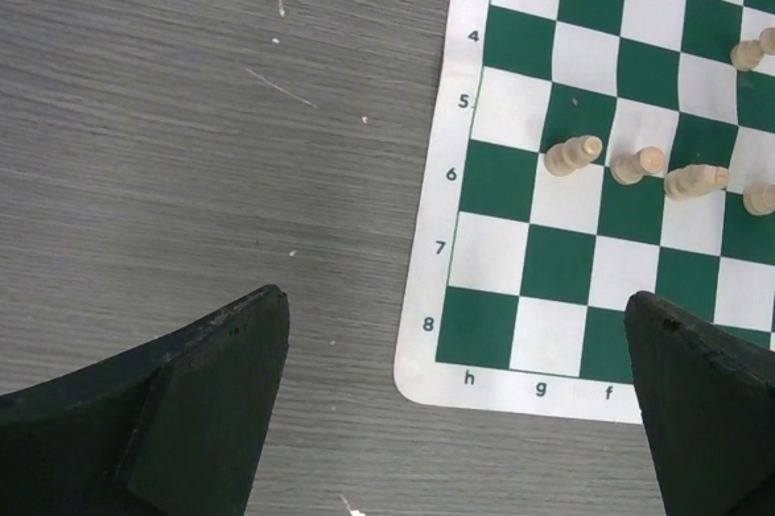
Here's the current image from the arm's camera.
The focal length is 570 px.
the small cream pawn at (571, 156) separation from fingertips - 0.142 m
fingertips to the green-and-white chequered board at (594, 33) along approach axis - 0.196 m
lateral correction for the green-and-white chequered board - right 0.072 m
